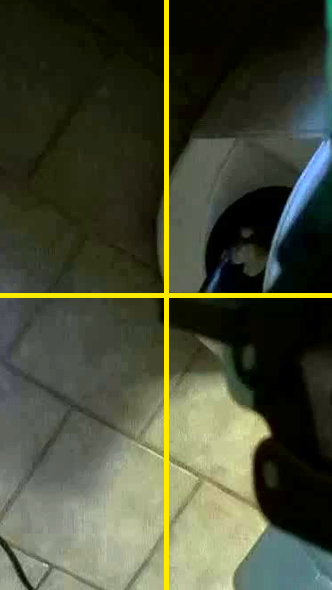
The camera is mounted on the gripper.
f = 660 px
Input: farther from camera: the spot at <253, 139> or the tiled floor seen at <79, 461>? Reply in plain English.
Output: The tiled floor seen at <79, 461>, by depth.
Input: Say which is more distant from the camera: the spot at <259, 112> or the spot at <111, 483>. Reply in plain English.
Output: That's the spot at <111, 483>.
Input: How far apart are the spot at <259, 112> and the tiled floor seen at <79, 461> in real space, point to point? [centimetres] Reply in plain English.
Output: It comes to 79.3 centimetres.
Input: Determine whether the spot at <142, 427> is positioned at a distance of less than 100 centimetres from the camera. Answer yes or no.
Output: No
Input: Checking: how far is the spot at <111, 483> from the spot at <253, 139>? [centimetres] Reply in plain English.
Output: The distance is about 80.3 centimetres.
